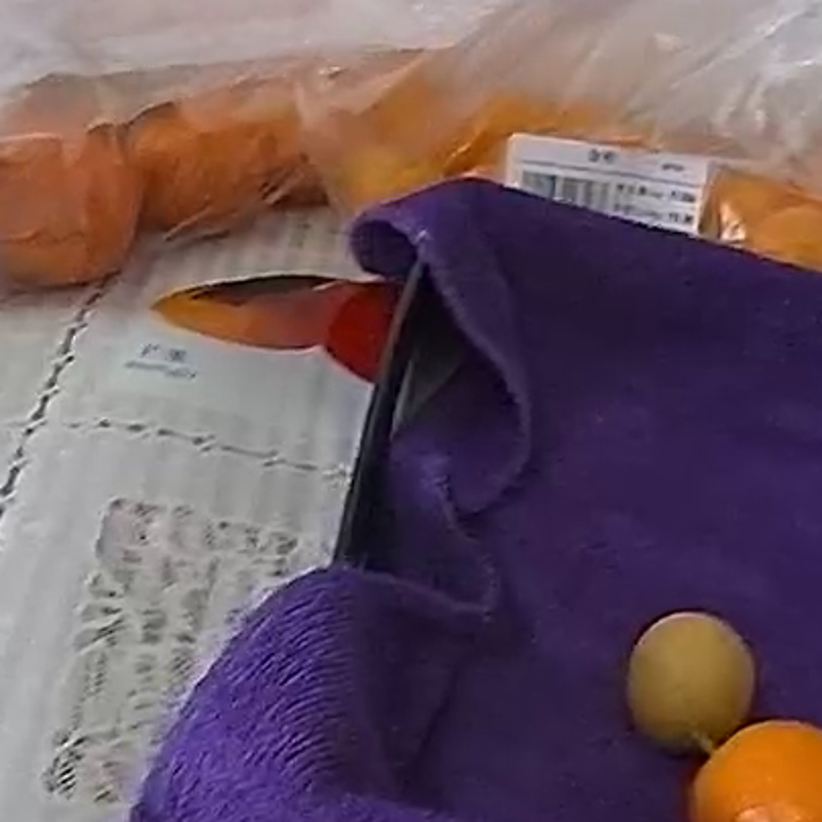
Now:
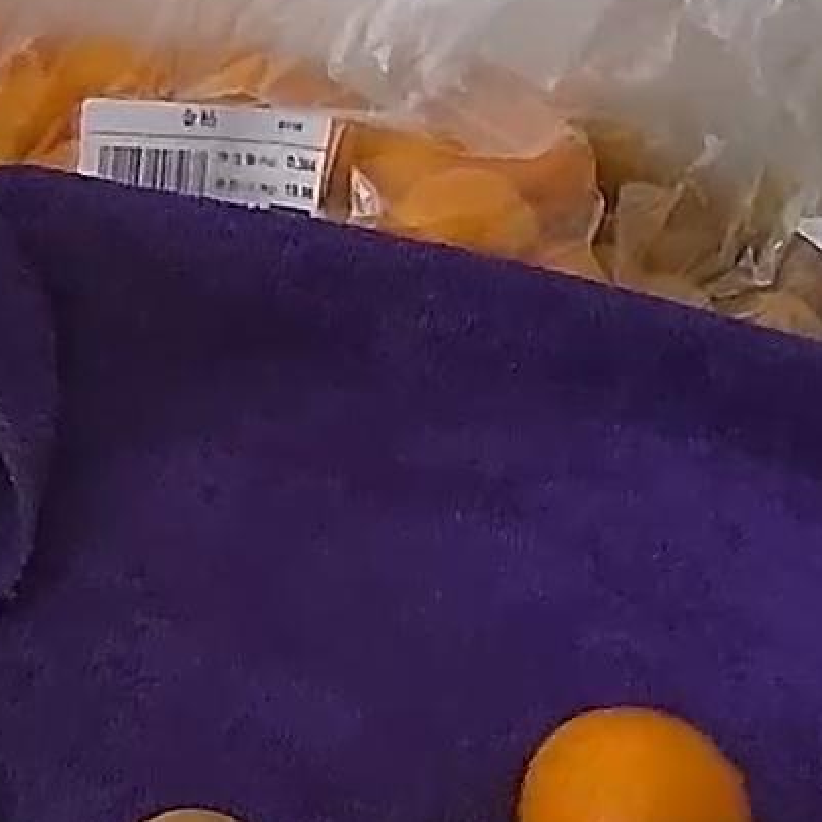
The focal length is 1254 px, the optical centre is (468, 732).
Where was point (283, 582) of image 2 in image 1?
[698, 497]
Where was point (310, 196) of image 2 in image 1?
[690, 221]
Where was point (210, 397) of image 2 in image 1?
[624, 366]
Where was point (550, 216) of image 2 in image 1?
out of view
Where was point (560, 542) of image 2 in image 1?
out of view
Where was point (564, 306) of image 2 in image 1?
out of view
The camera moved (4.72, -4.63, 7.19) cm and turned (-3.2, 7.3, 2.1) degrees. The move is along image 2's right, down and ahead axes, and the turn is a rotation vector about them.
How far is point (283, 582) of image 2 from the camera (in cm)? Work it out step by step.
Match in image 1: (698, 497)
Lens distortion: small
Without the rotation = (698, 497) rotated by (3.2, -7.3, -2.1) degrees = (528, 422)
Disparity in x = 528 - 283 = 245 px
Pixels from centre = 528 - 468 = 60 px
Depth = (focal length * move right - pixels from centre * move ahead) / disparity = (1254 * 4.72 - 60 * 7.19) / 245 = (5918.88 - 431.4) / 245 = 5487.48 / 245 = 22.4 cm
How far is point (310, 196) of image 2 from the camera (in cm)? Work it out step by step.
Match in image 1: (690, 221)
Lens distortion: too large to triangulate
Estimated depth: about 23.8 cm
